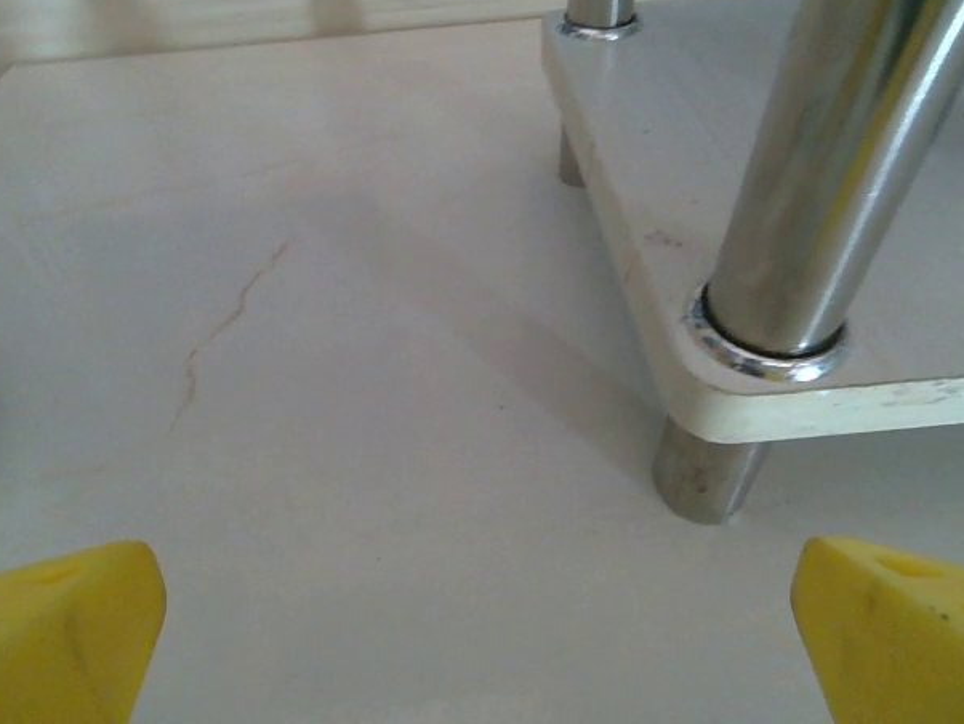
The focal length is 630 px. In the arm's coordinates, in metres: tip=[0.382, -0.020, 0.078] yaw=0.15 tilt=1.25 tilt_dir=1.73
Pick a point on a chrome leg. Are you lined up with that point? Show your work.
Chrome leg: at (825, 148)
Where the gripper would land if lowered straight down: (487, 706)
Gap right in the image ≈ 0.053 m
Gap up in the image ≈ 0.041 m
Image right, in the arm's axes = (cos(yaw), sin(yaw)) = (cos(0.15), sin(0.15)) = (0.989, 0.149)
Image up, in the arm's axes = (-sin(yaw), cos(yaw)) = (-0.149, 0.989)
Move = gap right · image right + gap up · image up = 0.053 · (0.989, 0.149) + 0.041 · (-0.149, 0.989) = (0.046, 0.048) m
Goal = tip + move = (0.382, -0.020) + (0.046, 0.048) = (0.428, 0.028) m
Length of the move = √(0.046² + 0.048²) = 0.066 m
Lined up (within 0.02 m)? 0.066 ≥ 0.02, so no
